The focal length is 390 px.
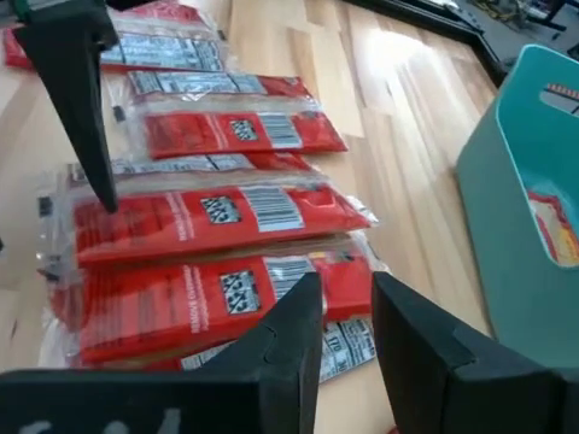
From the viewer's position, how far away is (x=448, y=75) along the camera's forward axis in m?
0.523

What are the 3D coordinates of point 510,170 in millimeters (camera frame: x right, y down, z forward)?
(165, -35, 279)

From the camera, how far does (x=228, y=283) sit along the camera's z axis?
19.7 centimetres

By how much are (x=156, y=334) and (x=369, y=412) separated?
0.405 feet

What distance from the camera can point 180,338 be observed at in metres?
0.178

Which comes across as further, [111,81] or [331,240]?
[111,81]

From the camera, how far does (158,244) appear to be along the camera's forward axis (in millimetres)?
192

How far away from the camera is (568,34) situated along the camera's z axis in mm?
3779

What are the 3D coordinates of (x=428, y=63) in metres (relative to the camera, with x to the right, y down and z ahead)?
(0.193, -0.212, 0.527)

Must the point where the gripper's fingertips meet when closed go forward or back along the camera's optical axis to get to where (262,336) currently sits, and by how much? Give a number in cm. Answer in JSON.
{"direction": "back", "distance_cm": 4.0}

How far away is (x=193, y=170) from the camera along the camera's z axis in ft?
0.822

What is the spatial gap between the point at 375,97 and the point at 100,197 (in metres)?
0.330

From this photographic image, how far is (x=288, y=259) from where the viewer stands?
0.220 meters

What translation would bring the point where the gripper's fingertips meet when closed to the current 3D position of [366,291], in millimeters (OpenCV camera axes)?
(28, 25, 119)

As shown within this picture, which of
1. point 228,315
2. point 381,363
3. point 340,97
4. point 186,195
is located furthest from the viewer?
point 340,97

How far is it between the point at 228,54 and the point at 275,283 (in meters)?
0.257

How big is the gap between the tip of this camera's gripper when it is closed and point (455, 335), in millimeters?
43

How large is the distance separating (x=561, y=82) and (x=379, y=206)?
0.212 metres

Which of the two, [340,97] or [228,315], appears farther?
[340,97]

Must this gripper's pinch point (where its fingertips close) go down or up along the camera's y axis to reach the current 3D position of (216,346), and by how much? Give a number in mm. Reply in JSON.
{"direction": "down", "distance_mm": 43}

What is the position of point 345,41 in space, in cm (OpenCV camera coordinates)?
(7.1, -21.9, 48.3)

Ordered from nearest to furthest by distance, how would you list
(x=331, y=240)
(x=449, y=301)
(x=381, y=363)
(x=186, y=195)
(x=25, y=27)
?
(x=381, y=363) < (x=25, y=27) < (x=186, y=195) < (x=331, y=240) < (x=449, y=301)

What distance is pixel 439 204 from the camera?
1.134ft

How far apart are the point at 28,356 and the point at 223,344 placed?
0.282 feet

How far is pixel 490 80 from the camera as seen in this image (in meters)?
0.563

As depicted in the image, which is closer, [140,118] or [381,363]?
[381,363]

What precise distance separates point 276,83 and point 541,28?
4480 mm
